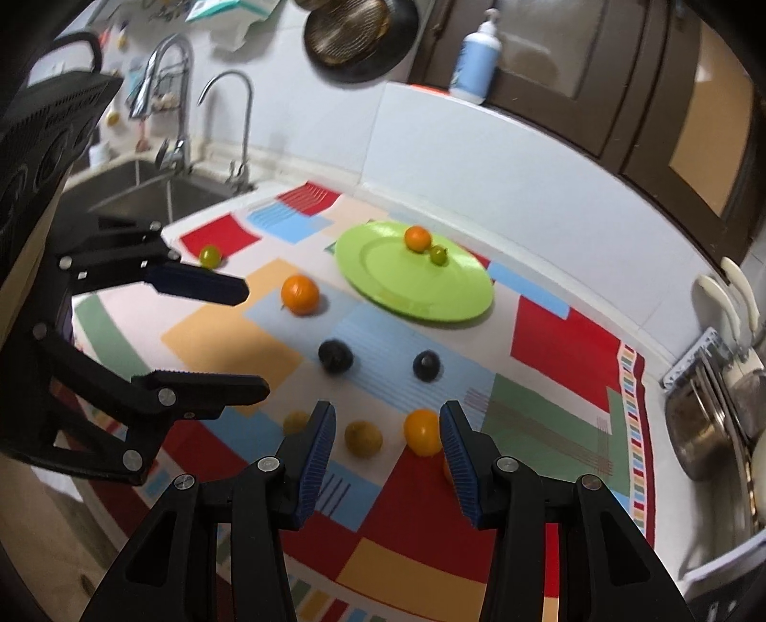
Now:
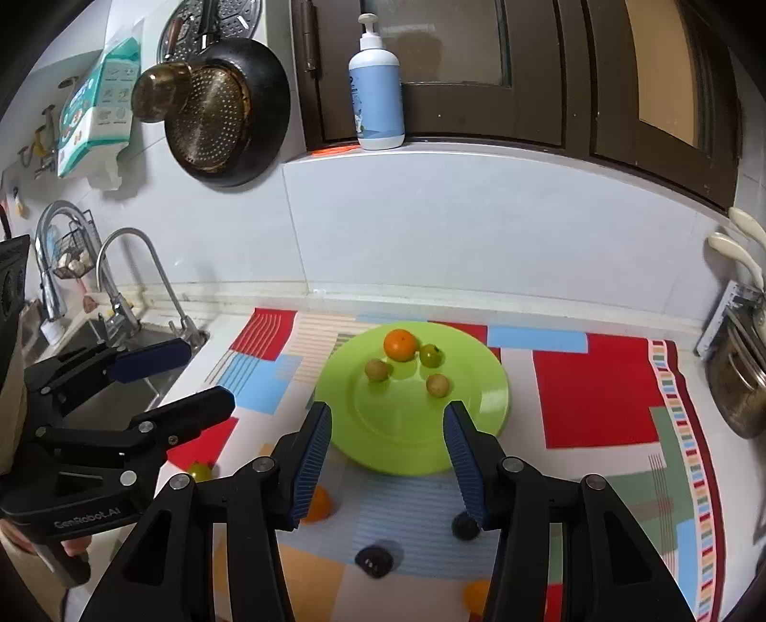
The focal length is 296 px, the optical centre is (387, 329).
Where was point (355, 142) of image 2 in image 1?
[446, 91]
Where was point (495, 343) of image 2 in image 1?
[493, 275]
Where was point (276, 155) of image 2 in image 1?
[385, 74]
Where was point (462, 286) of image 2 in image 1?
[482, 223]
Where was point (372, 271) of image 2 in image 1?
[418, 184]
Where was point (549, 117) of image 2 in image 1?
[596, 133]
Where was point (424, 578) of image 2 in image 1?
[372, 397]
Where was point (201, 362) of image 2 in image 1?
[243, 201]
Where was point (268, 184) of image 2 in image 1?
[368, 92]
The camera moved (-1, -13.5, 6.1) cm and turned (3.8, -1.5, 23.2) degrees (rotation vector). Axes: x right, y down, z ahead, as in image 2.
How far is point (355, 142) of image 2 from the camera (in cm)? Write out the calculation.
In image 1: (446, 91)
Lens distortion: too large to triangulate
Depth by eye ≈ 34.4 cm
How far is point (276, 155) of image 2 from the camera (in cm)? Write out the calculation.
In image 1: (385, 74)
Lens distortion: too large to triangulate
Depth by eye ≈ 31.3 cm
